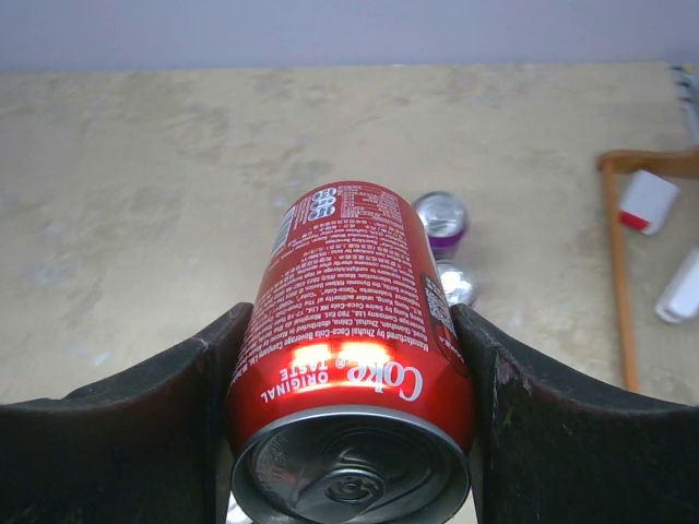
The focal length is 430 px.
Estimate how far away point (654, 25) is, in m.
0.593
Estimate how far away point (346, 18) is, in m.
0.593
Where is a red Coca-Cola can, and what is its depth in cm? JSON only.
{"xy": [351, 409], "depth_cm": 8.7}
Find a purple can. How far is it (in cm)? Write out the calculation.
Pixel: (440, 210)
Edges: (432, 192), (456, 248)
Size in pixels = √((456 − 432)² + (248 − 192)²) = 61 px
Physical size ≈ 6.4 cm
Distance from the camera = focal length × physical size ÷ size in pixels = 430 × 6.4 ÷ 61 = 45.1 cm
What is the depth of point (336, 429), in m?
0.091
